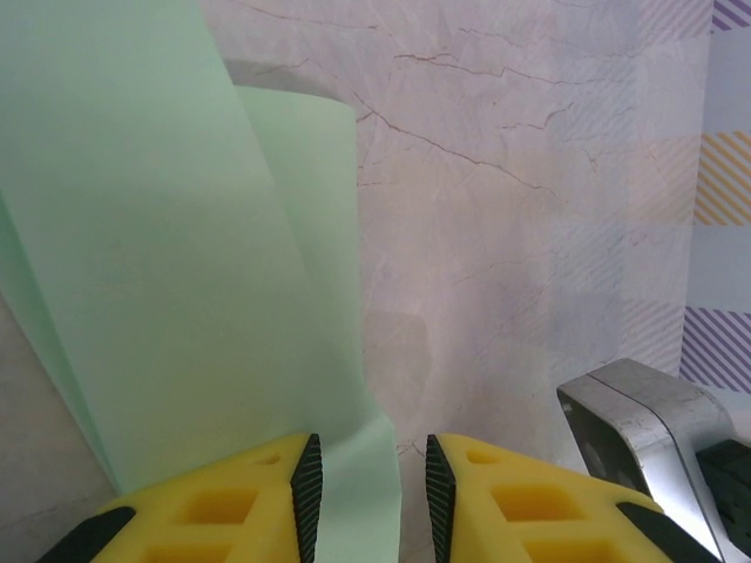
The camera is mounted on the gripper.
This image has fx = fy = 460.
The sideways and vertical offset from the gripper's axis to the mint-green paper at pixel 194,337 is 30 millimeters left and 31 millimeters up.
